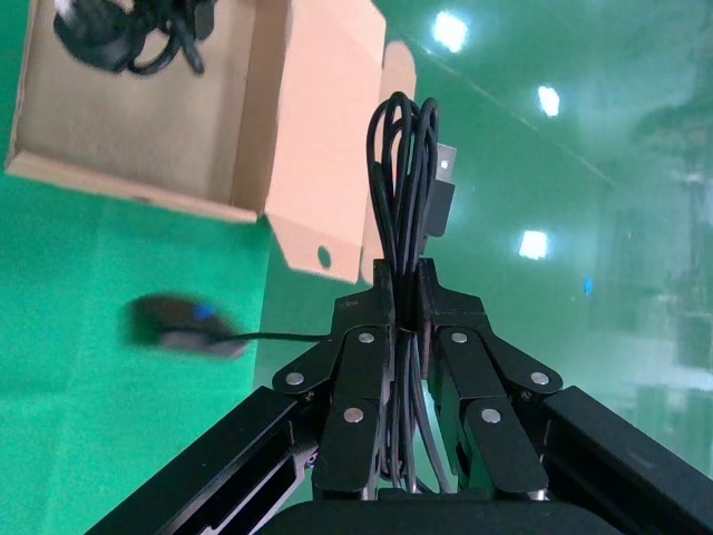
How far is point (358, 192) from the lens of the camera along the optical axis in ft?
1.811

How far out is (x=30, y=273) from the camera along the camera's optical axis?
0.345 metres

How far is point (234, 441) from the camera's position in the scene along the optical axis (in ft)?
0.279

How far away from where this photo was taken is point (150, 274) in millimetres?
396

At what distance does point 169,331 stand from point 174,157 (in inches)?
5.68

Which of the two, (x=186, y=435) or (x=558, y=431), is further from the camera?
(x=186, y=435)

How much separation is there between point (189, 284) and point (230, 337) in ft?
0.198

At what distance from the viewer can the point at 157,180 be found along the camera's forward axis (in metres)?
0.401

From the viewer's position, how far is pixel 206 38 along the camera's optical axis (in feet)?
1.401

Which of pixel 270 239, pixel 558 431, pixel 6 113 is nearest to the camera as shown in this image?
pixel 558 431

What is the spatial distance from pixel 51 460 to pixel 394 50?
1.785 ft

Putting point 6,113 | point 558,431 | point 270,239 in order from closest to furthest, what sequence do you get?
point 558,431 → point 6,113 → point 270,239

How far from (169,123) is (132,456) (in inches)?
10.64

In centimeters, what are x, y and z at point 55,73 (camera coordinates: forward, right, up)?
(35.5, -21.5, 13.9)

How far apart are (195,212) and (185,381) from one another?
0.143m

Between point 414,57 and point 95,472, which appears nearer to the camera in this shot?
point 95,472

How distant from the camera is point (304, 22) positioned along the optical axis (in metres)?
0.493

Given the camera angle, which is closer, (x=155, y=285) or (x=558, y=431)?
(x=558, y=431)

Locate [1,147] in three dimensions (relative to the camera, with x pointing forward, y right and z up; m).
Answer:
(0.334, -0.238, 0.080)

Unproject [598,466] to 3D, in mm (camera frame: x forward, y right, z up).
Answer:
(82, 42, -35)

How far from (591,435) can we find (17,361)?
0.377 meters

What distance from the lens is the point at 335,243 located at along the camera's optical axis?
0.528 m

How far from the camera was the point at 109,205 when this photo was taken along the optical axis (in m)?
0.377
